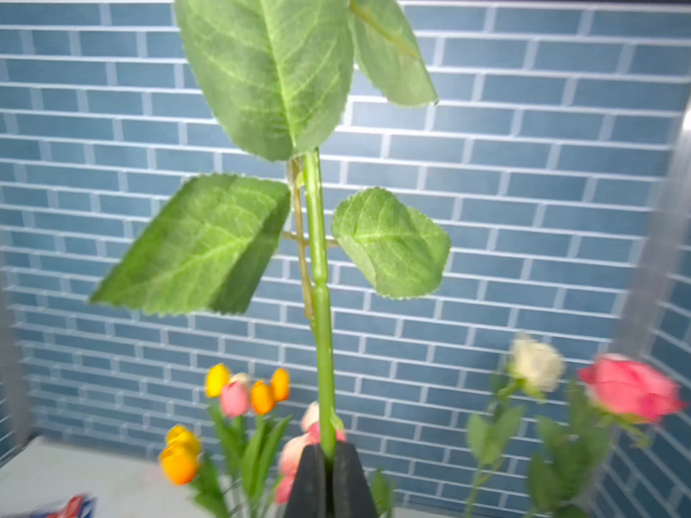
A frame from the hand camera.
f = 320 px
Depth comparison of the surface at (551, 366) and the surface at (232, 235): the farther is the surface at (551, 366).
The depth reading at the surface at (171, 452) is 33.1 cm.
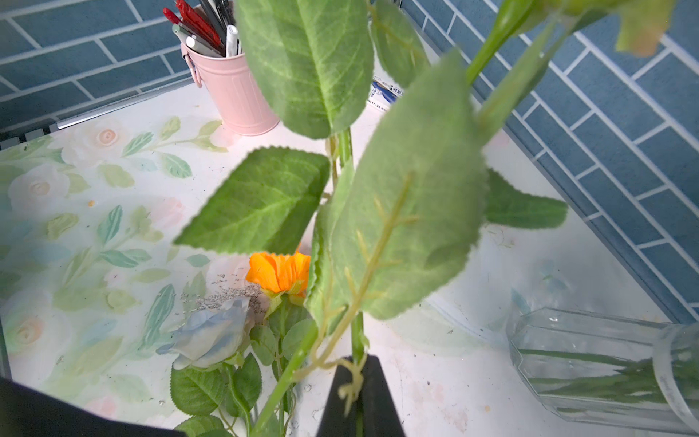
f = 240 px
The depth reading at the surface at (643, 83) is 30.1 cm.
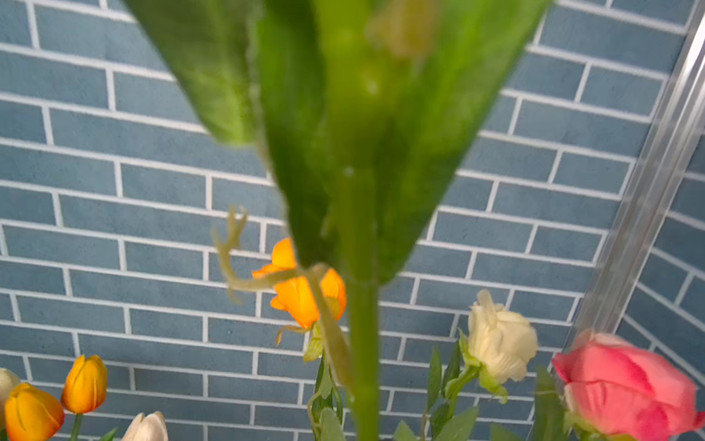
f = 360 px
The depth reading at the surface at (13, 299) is 43.8 cm.
